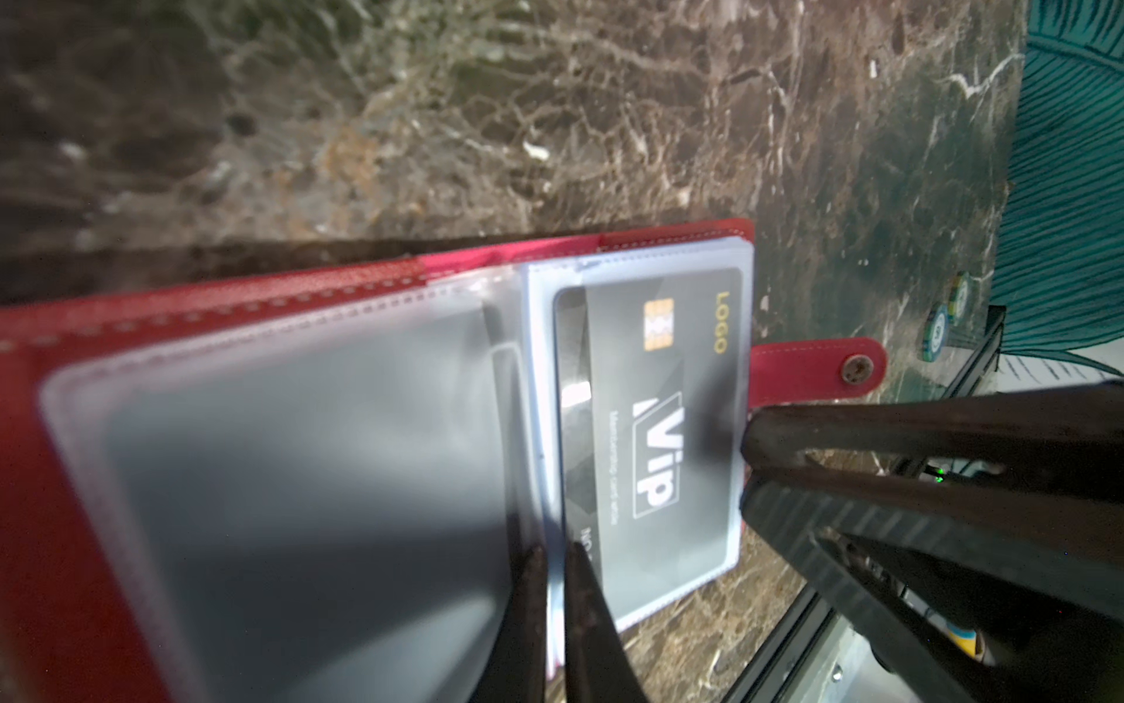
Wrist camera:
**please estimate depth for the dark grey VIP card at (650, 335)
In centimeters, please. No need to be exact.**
Around 9 centimeters

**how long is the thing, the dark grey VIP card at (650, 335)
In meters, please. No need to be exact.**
Around 0.08 meters

